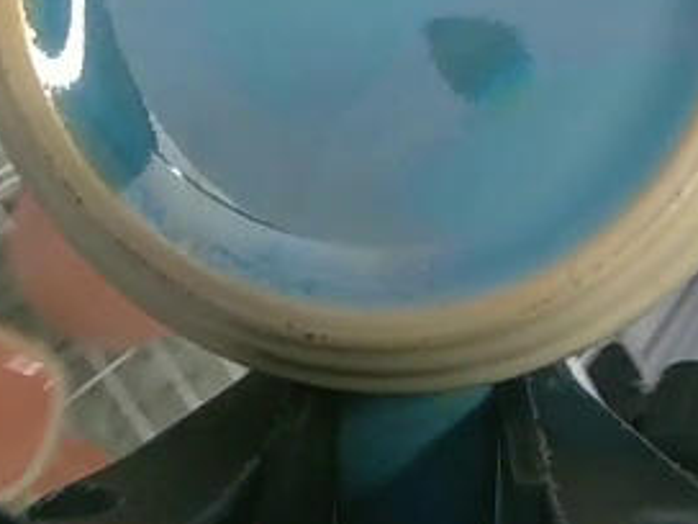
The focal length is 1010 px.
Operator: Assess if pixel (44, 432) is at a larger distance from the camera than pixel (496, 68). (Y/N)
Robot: Y
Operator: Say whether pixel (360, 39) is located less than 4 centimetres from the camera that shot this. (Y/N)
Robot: N
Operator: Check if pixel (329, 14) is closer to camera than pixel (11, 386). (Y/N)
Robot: Y
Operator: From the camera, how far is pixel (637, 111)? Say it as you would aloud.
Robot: nine centimetres
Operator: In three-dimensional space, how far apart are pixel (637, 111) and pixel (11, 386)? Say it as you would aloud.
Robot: twenty-six centimetres
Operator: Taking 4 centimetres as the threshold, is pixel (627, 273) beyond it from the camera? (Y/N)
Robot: Y
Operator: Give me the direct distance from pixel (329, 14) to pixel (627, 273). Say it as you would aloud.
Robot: four centimetres
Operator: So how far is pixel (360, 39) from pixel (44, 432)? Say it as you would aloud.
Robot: twenty-five centimetres
